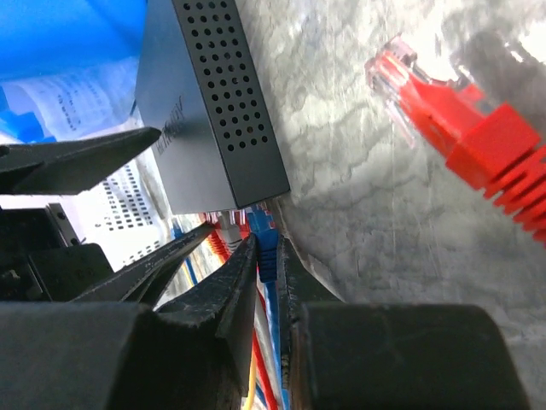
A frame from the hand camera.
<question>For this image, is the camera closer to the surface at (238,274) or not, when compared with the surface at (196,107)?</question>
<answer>yes</answer>
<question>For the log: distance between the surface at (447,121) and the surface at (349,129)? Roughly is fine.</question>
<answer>~4 centimetres</answer>
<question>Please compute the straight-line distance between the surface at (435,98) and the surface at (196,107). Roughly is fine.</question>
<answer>~10 centimetres</answer>
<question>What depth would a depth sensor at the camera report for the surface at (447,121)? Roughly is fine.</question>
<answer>~6 centimetres</answer>
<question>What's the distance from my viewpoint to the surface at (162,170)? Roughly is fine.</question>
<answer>~24 centimetres</answer>
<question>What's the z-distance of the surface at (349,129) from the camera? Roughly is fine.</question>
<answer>~10 centimetres</answer>
